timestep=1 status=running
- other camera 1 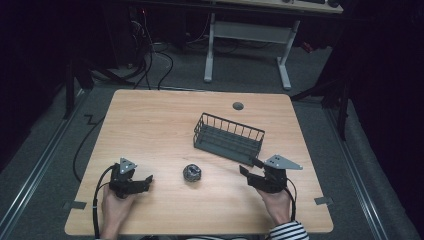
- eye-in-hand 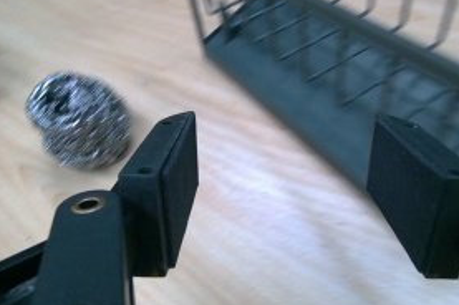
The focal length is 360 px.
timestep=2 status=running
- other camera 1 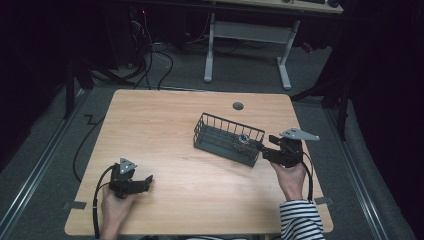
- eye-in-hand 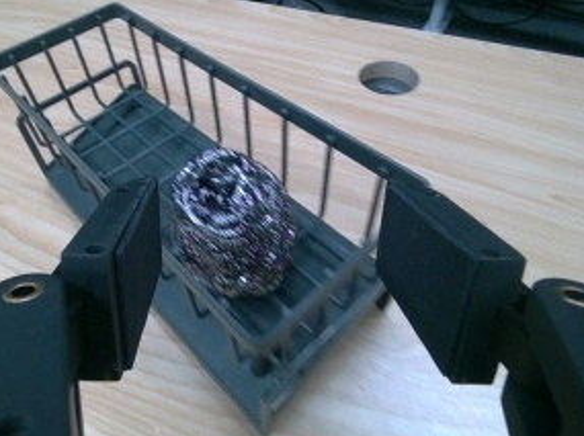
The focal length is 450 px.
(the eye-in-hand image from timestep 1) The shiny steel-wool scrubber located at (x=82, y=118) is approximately 2.6 inches in width.
